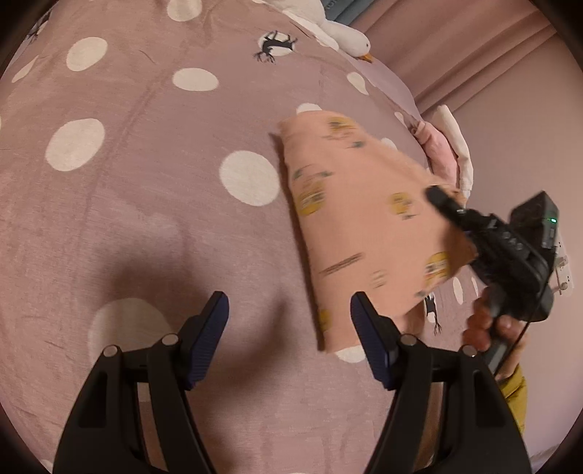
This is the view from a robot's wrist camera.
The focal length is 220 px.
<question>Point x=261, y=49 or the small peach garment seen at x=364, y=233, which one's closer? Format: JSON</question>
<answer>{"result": "small peach garment seen at x=364, y=233"}</answer>
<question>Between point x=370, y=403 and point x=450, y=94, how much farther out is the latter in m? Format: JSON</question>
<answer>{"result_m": 0.771}</answer>
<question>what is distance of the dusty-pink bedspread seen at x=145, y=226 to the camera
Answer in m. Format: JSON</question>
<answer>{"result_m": 0.138}</answer>
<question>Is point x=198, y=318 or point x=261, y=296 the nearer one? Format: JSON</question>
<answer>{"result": "point x=198, y=318"}</answer>
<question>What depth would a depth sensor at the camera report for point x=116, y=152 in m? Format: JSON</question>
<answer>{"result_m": 0.143}</answer>
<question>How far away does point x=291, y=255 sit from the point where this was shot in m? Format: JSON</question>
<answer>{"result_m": 0.204}</answer>
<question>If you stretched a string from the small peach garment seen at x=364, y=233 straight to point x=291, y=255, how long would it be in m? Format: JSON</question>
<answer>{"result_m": 0.068}</answer>
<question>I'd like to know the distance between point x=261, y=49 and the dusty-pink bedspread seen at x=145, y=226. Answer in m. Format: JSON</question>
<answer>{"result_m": 0.367}</answer>
